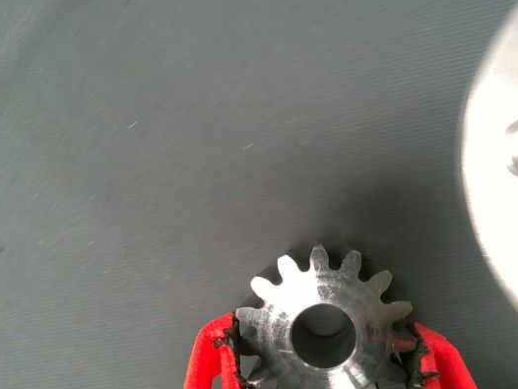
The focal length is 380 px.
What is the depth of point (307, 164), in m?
0.11
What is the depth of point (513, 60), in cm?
9.9
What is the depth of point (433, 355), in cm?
8.0
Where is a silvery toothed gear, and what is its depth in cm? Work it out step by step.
Position in the image: (339, 366)
Edges: (253, 349), (392, 323)
Apparent span = sqrt((392 - 253)^2 + (349 - 323)^2) = 141 px
Actual span: about 3.2 cm
Distance = focal length * actual span / apparent span = 380 * 3.2 / 141 = 8.6 cm
